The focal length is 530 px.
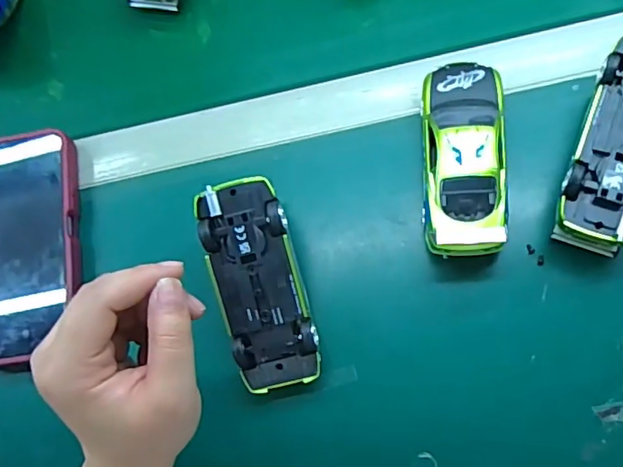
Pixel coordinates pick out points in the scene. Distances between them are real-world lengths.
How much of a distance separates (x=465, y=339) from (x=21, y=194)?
1.072 feet

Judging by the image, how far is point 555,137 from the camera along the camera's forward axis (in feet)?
1.203

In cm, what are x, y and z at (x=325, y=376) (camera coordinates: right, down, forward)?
(1.0, 9.6, 34.4)

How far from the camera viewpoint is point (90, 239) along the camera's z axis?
0.411m

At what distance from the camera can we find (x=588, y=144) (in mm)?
321

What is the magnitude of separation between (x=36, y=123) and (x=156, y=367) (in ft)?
1.199

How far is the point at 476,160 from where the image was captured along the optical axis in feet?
1.070

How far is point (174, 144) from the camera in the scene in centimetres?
42.4

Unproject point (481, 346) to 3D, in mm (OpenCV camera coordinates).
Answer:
(111, 74, 331)

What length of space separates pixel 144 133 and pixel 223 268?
0.150 m

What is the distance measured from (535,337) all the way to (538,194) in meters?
0.097

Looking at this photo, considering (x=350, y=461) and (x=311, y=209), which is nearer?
(x=350, y=461)

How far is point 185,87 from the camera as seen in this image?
1.752ft

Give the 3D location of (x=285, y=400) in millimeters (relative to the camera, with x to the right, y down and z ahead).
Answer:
(-17, 111, 340)

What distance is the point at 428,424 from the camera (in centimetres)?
32.2

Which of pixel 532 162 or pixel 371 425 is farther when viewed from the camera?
pixel 532 162

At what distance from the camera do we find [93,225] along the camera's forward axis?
1.355 ft

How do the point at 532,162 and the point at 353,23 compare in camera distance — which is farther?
the point at 353,23

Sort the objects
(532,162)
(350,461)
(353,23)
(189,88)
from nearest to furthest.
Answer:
1. (350,461)
2. (532,162)
3. (353,23)
4. (189,88)

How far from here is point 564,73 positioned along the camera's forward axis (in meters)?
0.367

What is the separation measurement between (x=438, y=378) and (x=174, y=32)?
14.19 inches

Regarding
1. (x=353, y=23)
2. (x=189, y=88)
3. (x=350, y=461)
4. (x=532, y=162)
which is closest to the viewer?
(x=350, y=461)

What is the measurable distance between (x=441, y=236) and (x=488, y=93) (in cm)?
10.2
